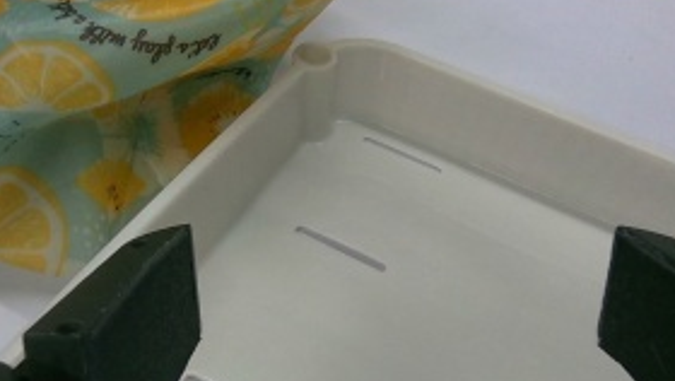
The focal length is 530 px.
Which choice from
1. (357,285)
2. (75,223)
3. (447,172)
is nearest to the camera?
(75,223)

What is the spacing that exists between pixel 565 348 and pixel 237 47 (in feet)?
0.46

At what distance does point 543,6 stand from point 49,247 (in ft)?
0.93

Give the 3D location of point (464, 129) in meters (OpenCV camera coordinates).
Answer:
(0.049, -0.024, 0.204)

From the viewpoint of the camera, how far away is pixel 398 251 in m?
0.18

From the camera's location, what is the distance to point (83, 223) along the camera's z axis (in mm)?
153

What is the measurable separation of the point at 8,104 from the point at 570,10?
287mm

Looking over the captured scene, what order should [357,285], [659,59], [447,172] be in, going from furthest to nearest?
[659,59] > [447,172] > [357,285]

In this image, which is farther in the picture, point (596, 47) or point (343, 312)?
point (596, 47)

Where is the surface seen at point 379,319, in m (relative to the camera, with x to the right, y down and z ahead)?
(0.014, 0.041, 0.165)

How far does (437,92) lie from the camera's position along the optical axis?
0.20m

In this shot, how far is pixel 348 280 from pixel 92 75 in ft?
0.32

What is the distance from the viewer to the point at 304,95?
0.20m

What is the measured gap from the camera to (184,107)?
17.4 centimetres

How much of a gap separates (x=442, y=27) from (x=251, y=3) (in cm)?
15.7

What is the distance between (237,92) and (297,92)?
0.070 ft

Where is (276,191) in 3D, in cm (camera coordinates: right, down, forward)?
(-2.2, 0.1, 19.5)

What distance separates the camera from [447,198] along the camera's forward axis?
20.1 cm

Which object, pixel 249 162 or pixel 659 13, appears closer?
pixel 249 162

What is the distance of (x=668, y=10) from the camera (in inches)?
12.46

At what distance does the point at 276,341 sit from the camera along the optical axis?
15.8cm

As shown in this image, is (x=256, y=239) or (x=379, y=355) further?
(x=256, y=239)

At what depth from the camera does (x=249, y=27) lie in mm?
153
